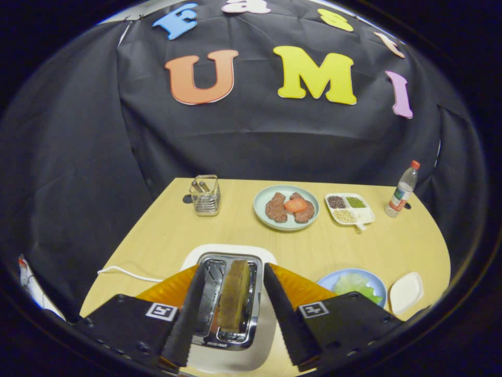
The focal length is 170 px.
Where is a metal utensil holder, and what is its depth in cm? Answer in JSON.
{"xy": [206, 195], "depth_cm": 44.9}
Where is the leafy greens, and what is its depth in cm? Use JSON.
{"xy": [358, 285], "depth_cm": 22.4}
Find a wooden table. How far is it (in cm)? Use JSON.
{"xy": [160, 235], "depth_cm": 42.2}
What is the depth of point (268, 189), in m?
0.560
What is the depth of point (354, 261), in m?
0.302
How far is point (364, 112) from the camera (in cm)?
50.8
